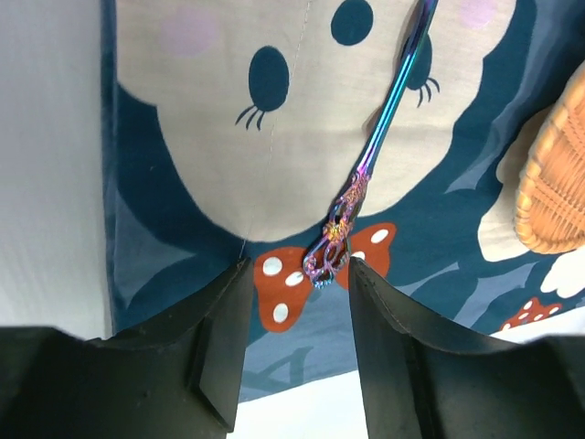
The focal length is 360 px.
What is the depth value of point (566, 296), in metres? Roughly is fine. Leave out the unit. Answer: 0.35
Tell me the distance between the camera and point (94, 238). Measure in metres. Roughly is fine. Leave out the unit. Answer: 0.12
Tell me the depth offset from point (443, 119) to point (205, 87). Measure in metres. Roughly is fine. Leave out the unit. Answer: -0.04
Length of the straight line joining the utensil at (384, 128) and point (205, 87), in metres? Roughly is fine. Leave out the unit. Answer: 0.07
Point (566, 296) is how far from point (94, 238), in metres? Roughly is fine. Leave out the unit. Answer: 0.42
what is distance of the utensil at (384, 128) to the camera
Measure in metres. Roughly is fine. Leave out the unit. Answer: 0.13
